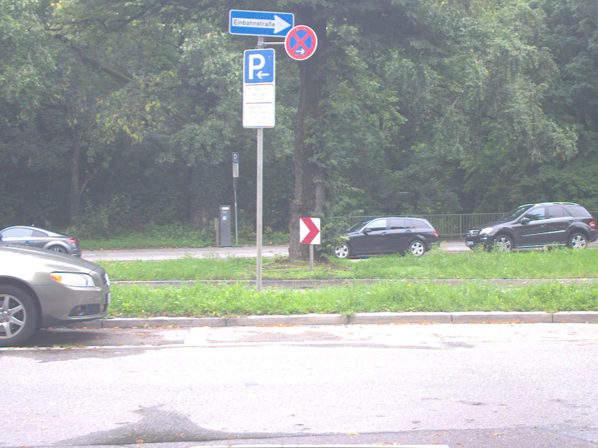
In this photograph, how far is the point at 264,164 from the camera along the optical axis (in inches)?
2054

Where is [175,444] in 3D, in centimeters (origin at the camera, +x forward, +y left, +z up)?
(811, 78, -139)

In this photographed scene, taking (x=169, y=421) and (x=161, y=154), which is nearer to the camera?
(x=169, y=421)

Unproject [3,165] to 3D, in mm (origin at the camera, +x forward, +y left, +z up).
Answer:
(50289, 11576, 2273)

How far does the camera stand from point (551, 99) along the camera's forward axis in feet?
167

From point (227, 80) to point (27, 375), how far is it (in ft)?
108

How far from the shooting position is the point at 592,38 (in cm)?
6066

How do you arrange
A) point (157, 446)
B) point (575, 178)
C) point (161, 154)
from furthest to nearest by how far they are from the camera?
point (575, 178), point (161, 154), point (157, 446)

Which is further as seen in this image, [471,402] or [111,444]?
[471,402]

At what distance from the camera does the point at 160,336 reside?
14.6 metres

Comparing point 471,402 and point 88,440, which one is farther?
point 471,402

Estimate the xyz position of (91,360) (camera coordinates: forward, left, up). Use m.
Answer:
(12.25, 1.99, -1.30)

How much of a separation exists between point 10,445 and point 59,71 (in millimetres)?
39770

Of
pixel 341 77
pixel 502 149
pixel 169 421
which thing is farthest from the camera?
pixel 502 149

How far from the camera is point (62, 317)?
42.1ft

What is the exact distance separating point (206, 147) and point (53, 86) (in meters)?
6.34

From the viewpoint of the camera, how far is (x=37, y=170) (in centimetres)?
5401

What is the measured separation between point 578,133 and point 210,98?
1656 centimetres

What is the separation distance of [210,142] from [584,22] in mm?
22001

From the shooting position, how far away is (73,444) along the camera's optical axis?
27.1 ft

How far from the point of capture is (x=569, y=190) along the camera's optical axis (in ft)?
186

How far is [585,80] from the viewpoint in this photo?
61.0 meters

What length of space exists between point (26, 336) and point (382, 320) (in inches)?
168
